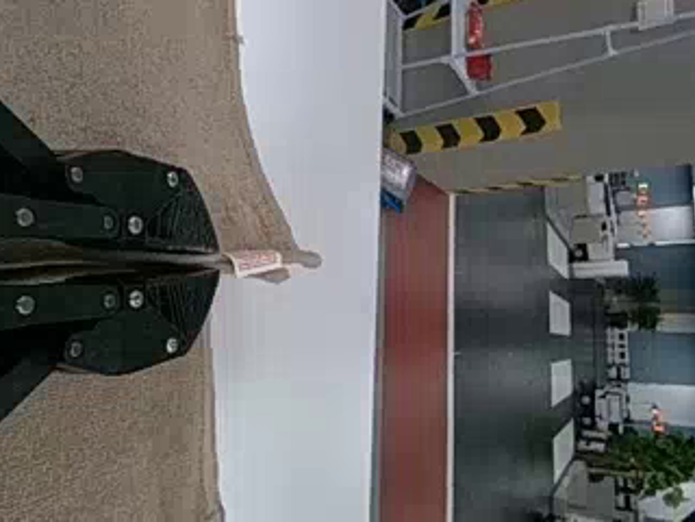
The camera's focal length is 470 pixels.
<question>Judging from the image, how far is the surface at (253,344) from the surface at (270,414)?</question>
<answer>5.6 cm.</answer>
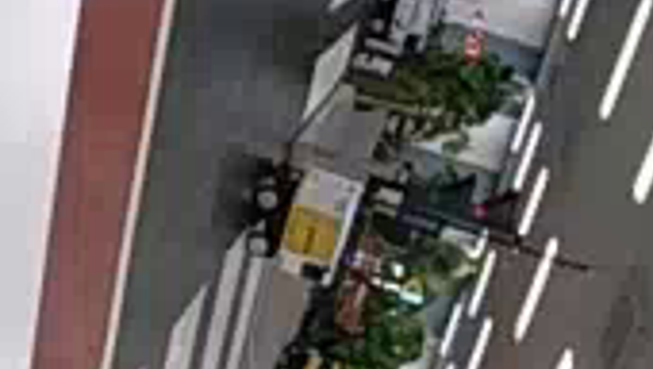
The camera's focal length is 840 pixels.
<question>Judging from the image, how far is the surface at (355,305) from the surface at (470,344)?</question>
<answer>164.5 cm.</answer>
